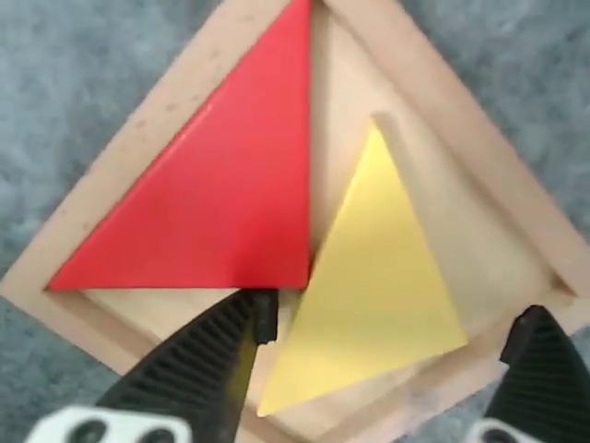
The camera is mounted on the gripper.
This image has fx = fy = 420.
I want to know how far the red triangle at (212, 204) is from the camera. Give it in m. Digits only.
0.11
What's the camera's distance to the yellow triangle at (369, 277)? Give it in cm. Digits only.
12
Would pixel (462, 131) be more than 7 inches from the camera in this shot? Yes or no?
no
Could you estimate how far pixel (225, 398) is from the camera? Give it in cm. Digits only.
9
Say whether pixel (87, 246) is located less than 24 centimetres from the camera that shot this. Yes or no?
yes
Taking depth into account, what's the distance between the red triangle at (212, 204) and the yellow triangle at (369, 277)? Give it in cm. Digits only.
5
